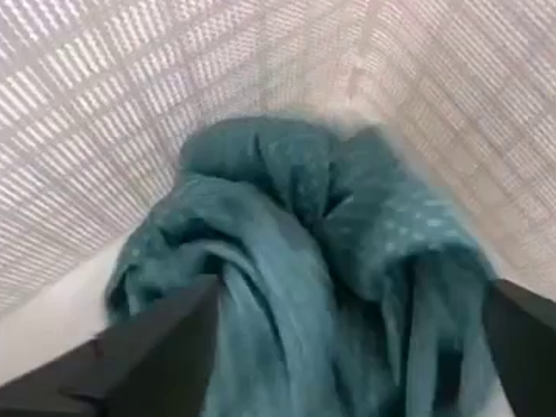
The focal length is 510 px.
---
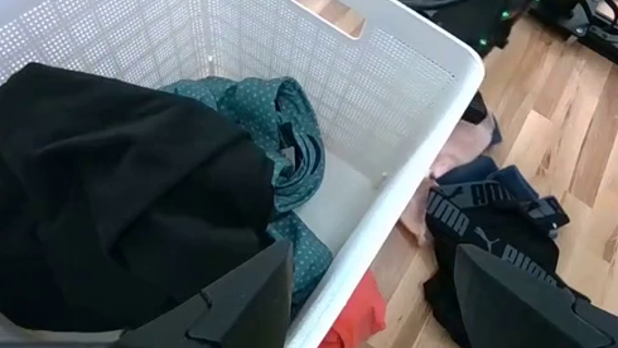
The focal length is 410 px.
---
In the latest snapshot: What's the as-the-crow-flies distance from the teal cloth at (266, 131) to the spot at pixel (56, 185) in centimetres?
21.8

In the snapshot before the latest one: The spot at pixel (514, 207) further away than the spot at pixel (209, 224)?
Yep

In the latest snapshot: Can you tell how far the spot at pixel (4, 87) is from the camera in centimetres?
29.0

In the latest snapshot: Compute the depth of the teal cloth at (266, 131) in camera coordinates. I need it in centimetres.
45.0

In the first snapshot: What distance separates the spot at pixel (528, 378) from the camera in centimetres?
8.5

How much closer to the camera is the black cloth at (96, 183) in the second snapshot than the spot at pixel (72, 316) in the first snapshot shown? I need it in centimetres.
5.0

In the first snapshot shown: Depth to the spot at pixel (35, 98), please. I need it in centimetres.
19.3

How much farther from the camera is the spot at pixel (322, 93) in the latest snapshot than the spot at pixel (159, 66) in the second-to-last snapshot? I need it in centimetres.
22.1

